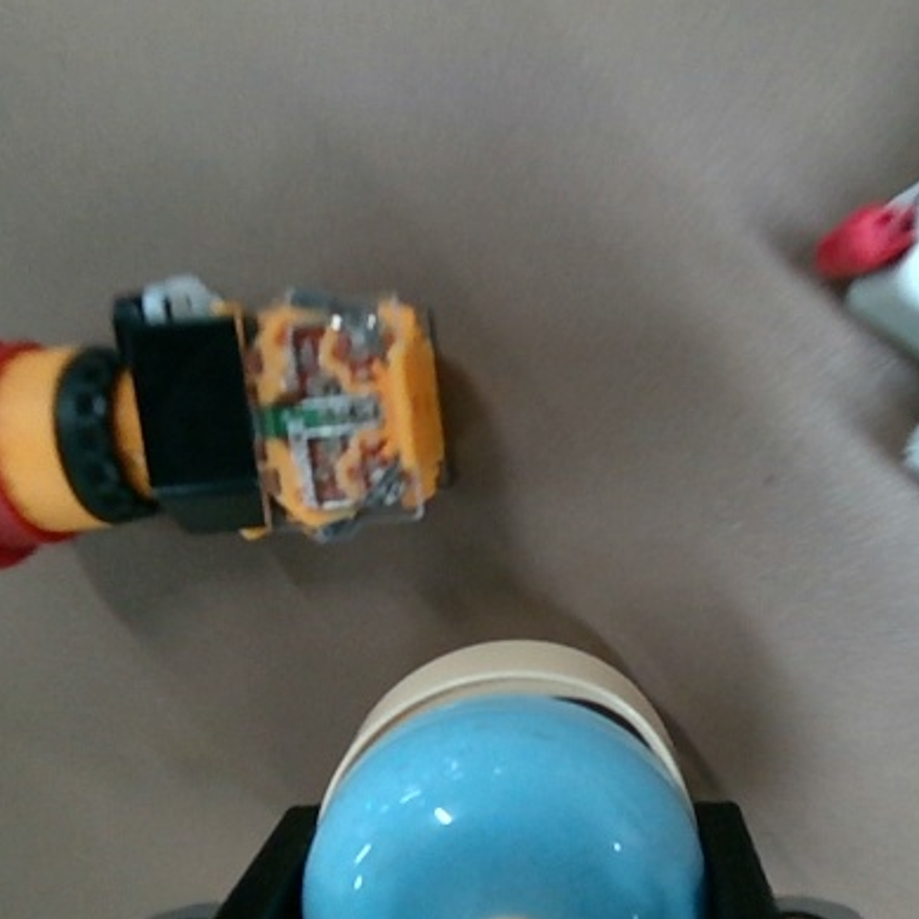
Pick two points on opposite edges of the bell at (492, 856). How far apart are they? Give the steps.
Actual size ≈ 5.4 cm
Edges: (308, 856), (702, 856)
Size in pixels = 702 − 308 = 394 px
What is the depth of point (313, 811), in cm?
15.3
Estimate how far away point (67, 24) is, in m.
0.152
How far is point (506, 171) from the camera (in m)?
0.150
